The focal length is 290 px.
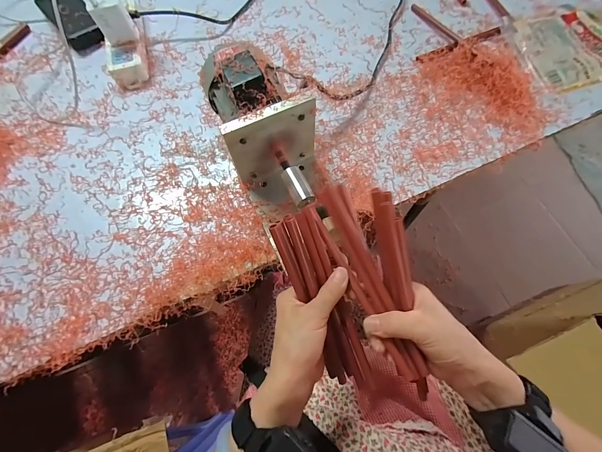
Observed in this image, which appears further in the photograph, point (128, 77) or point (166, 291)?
point (128, 77)

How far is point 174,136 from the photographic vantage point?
45.7 centimetres

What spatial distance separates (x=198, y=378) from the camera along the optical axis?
1.01 m

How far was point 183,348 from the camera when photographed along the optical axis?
3.389ft

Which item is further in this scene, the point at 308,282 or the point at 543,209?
the point at 543,209

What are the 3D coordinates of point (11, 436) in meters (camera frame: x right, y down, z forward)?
(-0.874, 0.636, 0.868)

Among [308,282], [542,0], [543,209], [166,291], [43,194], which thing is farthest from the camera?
[543,209]

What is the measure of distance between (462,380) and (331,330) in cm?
12.8

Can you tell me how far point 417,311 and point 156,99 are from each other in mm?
510

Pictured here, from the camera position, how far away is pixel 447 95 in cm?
46.5

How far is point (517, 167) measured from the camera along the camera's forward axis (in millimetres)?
1297

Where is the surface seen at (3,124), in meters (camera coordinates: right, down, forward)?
(-0.481, -0.164, 0.465)

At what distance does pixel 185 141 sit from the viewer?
1.489ft

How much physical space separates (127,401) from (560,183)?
194.8cm

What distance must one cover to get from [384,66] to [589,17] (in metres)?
0.40

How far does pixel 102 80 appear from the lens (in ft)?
1.66

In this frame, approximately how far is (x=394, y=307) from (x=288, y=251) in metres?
0.12

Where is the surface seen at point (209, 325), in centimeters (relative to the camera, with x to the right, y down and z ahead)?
(-33.7, 36.7, 105.9)

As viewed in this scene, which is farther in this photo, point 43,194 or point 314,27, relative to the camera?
point 314,27

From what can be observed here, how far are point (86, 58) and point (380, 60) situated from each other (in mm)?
532

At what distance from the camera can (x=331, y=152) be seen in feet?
1.44

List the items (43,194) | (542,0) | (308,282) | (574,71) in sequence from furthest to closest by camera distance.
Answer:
(542,0)
(574,71)
(43,194)
(308,282)

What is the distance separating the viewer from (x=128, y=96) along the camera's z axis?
1.603 feet
